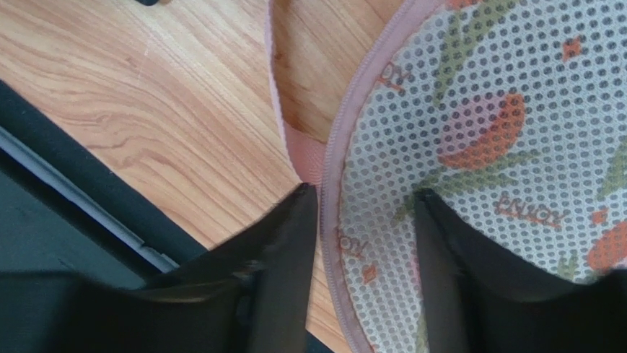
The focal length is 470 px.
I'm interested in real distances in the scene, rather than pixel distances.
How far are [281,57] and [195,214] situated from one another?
0.074 meters

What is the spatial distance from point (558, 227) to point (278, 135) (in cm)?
10.6

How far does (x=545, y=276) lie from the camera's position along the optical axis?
7.6 centimetres

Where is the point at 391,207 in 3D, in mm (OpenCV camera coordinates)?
(25, 10, 148)

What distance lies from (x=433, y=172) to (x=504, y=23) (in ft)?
0.160

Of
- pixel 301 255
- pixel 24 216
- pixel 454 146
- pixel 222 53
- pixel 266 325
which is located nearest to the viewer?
pixel 266 325

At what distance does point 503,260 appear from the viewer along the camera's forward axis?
85 mm

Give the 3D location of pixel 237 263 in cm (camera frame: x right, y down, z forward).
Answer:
(-1.4, 1.6, 9.0)

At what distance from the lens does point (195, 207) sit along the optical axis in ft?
0.650

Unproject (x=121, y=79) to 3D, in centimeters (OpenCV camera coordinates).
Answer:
(-7.1, -3.7, 18.1)

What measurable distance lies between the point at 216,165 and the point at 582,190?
13.3cm

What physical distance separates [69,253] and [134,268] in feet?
0.088

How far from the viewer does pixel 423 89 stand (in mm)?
133

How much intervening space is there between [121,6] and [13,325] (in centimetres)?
16.1

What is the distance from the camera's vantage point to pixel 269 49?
0.170 metres

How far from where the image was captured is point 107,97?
18.4 centimetres

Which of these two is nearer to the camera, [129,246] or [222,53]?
[222,53]

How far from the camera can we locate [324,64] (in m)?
0.172

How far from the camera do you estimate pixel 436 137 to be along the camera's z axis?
138mm

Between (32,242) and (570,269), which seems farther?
(32,242)

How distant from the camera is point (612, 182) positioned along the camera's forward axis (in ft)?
0.440

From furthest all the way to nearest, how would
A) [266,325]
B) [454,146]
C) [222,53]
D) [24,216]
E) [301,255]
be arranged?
[24,216], [222,53], [454,146], [301,255], [266,325]

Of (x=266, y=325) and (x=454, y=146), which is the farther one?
(x=454, y=146)
